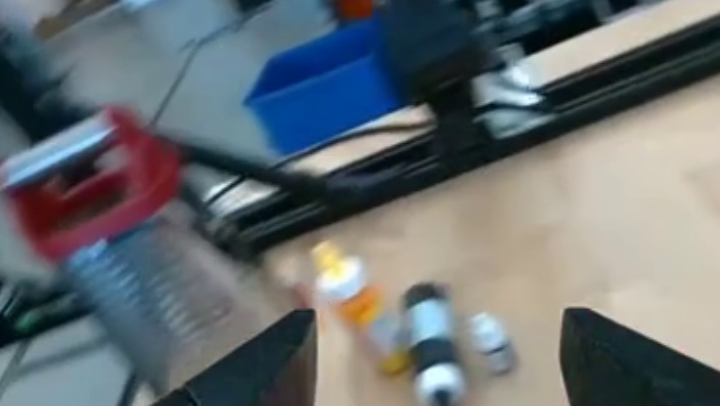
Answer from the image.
Depth of pixel (252, 41) from the viewer, in meters?
approx. 4.184 m
Compare pixel (352, 401) with pixel (278, 202): which one is closer to the camera?
pixel (352, 401)
How far does the camera sit from pixel (639, 309), in meters?
approx. 0.413 m
Along the viewing direction, how far away is pixel (47, 303), in meters?
approx. 0.760 m
What's the depth to pixel (264, 309), in meters?
approx. 0.511 m
Depth to pixel (100, 166), please. Use meters.
approx. 0.454 m
Give the 3D distance separating pixel (639, 309) and pixel (264, 309). Use meters.
approx. 0.281 m
